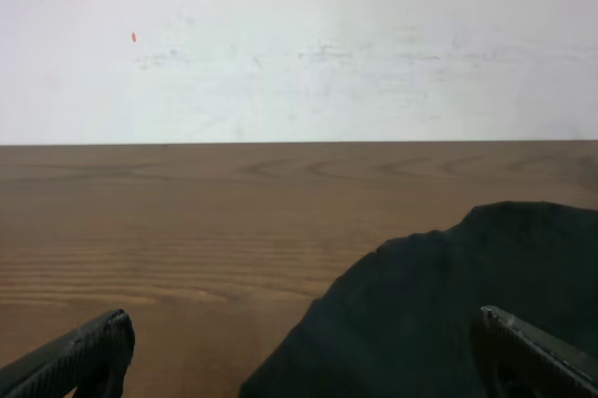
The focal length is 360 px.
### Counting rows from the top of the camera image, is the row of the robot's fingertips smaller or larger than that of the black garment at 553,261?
Larger.

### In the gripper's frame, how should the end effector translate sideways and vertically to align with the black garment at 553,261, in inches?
Right 9.6 inches; down 5.3 inches.

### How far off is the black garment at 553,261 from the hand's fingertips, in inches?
13.9 inches.

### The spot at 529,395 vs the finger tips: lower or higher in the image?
Lower.

